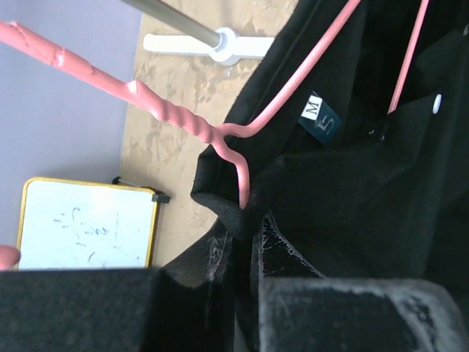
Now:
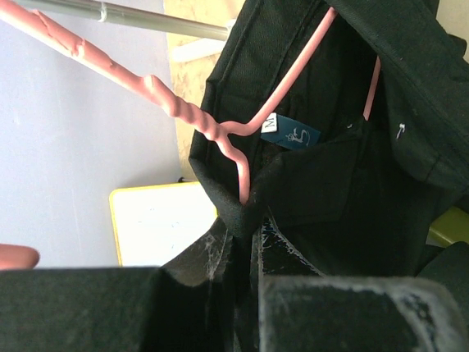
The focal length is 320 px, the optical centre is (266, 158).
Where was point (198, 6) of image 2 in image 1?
[187, 0]
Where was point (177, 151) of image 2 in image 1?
[120, 147]
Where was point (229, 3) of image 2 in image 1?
[224, 10]
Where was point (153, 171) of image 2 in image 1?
[87, 163]
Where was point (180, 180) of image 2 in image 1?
[116, 179]
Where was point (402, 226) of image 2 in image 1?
hidden
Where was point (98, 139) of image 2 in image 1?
[29, 112]
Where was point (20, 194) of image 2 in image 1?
out of view
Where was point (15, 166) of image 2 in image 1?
out of view
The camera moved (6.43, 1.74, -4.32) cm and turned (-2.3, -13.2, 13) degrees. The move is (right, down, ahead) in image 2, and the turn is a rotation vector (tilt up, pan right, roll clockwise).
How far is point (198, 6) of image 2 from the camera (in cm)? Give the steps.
Match in image 1: (187, 0)
Lens distortion: small
Corrected for the turn = (187, 0) rotated by (2.3, 13.2, -13) degrees = (227, 4)
Shift in x = 227 - 198 = 29 px
Pixels from centre = 227 - 266 = -39 px
Depth = (focal length · move right - pixels from centre · move ahead) / shift = (320 · 6.43 - (-39) · (-4.32)) / 29 = (2057.6 - 168.48) / 29 = 1889.12 / 29 = 65.1 cm
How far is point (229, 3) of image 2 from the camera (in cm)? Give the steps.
Match in image 1: (224, 10)
Lens distortion: small
Corrected for the turn = (224, 10) rotated by (2.3, 13.2, -13) degrees = (263, 2)
Shift in x = 263 - 229 = 34 px
Pixels from centre = 263 - 266 = -3 px
Depth = (focal length · move right - pixels from centre · move ahead) / shift = (320 · 6.43 - (-3) · (-4.32)) / 34 = (2057.6 - 12.96) / 34 = 2044.64 / 34 = 60.1 cm
